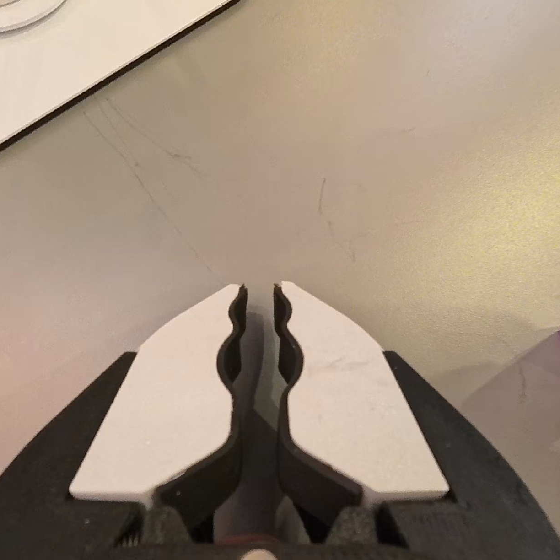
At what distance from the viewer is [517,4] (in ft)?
0.737

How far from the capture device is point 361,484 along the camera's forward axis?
0.200 feet

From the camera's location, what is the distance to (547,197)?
0.185 metres

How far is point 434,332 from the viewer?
0.514 ft

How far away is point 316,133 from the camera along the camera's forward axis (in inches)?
7.26

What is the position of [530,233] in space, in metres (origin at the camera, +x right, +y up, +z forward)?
(0.114, 0.019, 0.177)

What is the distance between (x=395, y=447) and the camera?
6.8 cm

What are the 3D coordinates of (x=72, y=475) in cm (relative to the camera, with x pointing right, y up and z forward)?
(-3.7, -3.5, 6.0)

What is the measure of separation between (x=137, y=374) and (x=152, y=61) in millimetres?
167

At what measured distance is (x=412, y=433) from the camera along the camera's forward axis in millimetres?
71

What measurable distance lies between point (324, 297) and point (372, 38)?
14.3 centimetres

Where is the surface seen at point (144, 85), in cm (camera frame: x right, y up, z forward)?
(-6.5, 9.0, 18.4)

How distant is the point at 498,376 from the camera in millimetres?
153

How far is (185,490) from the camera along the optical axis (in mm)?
61
